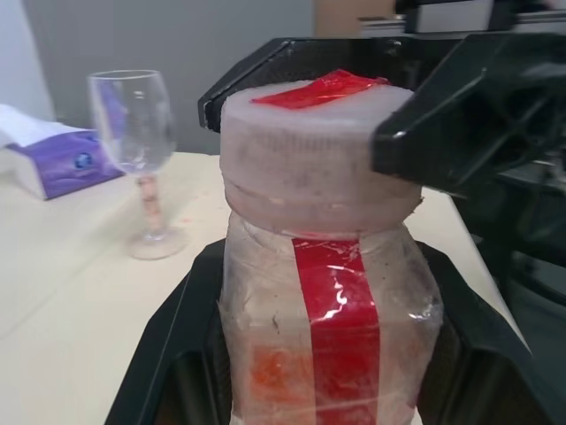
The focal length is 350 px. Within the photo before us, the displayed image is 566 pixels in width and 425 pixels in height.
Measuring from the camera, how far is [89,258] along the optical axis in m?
0.35

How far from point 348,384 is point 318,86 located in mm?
56

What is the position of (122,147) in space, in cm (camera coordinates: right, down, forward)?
(-13.8, -5.8, 29.9)

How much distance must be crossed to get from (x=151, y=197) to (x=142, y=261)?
0.212ft

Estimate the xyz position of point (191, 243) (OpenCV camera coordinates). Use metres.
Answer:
(-0.098, 0.031, 0.375)

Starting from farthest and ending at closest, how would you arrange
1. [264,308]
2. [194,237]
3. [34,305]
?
1. [194,237]
2. [34,305]
3. [264,308]

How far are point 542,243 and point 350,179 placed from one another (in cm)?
104.2

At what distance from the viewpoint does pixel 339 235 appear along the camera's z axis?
60mm

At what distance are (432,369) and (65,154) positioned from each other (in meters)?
0.52

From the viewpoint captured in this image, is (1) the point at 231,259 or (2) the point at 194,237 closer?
(1) the point at 231,259

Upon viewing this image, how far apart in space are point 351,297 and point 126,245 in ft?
1.16

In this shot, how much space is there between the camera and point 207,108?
2.91 inches

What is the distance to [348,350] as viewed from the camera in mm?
59

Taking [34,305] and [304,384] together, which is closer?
[304,384]

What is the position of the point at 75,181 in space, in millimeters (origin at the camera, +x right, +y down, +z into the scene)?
(-285, -46, 477)

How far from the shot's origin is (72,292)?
305mm

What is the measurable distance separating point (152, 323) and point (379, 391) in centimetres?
4.3

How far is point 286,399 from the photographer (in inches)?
2.50

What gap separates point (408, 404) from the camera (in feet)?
0.22

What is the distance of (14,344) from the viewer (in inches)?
10.01

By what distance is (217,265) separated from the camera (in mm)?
73

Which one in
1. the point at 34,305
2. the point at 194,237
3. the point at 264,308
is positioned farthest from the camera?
the point at 194,237
